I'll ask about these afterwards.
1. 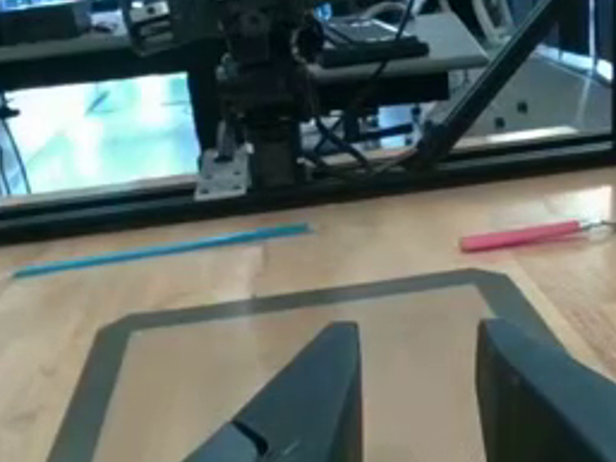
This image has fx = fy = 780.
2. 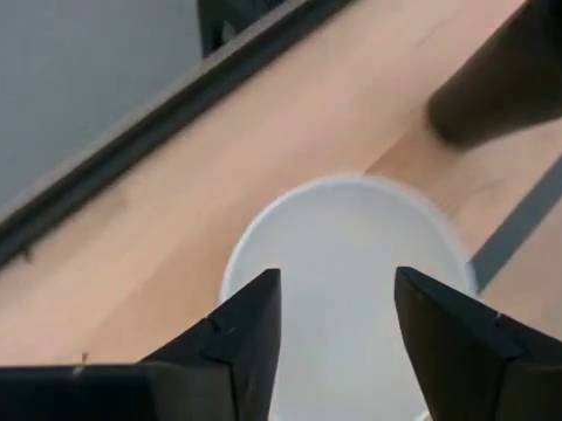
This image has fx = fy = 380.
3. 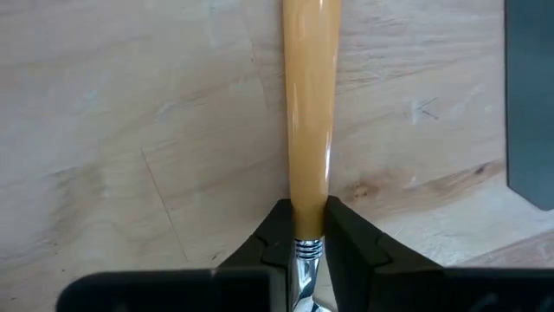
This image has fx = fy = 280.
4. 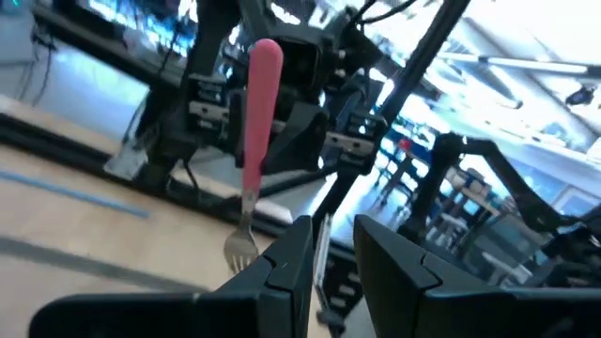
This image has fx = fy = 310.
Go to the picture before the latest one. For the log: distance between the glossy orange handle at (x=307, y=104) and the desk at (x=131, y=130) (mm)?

54 mm

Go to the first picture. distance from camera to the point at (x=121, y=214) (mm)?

764 mm

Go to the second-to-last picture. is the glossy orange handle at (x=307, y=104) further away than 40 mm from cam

Yes

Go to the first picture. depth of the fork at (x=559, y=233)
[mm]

622 mm

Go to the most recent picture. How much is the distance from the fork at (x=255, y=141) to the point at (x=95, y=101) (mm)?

3226 mm

